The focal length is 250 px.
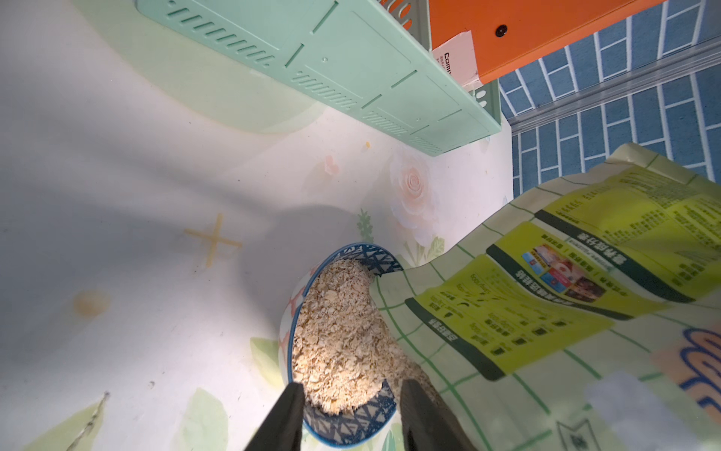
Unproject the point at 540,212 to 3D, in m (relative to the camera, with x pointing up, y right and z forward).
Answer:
(0.016, 0.114, 0.153)

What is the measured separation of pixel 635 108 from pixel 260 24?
759 millimetres

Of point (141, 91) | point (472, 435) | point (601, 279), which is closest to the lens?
point (472, 435)

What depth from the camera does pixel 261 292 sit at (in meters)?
0.18

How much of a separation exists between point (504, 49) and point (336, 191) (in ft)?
0.57

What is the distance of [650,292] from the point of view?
10.4 cm

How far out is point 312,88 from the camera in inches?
8.07

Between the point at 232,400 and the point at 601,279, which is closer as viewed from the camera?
the point at 601,279

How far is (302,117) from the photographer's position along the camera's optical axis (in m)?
0.21

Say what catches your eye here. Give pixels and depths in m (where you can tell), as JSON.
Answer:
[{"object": "bowl", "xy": [350, 426], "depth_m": 0.166}, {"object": "pouch", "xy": [546, 312]}]

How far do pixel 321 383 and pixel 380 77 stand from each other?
0.708 feet

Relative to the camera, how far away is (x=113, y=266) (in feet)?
0.42

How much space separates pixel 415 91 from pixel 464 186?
9.96 inches

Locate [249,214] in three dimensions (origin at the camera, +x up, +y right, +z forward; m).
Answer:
(0.016, -0.072, 0.175)

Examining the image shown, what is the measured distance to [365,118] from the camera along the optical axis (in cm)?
25.3

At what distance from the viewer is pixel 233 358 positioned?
16.2 centimetres

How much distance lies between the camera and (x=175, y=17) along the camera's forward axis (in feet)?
0.46

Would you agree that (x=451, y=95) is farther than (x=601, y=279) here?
Yes
